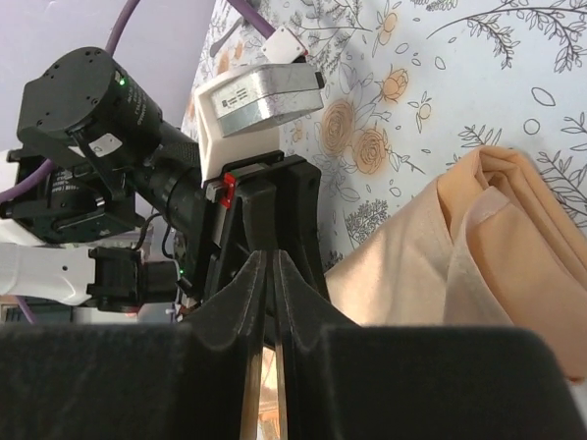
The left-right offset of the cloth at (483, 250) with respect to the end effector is 2.8 inches to the right.
